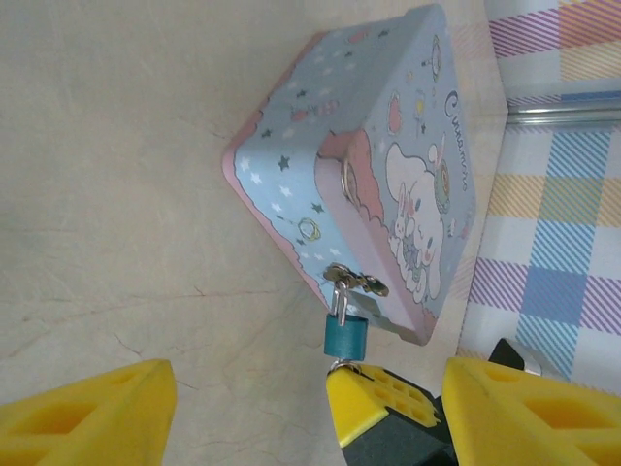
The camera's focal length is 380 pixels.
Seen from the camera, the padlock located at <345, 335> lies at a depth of 0.220 m.
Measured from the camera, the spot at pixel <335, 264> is 0.207 m away.
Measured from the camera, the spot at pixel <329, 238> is 0.187 m away.
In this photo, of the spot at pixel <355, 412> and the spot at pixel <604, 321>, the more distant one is the spot at pixel <604, 321>.
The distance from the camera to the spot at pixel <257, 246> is 0.221 m.
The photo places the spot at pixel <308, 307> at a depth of 0.270 m.
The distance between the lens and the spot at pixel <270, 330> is 0.240 m.
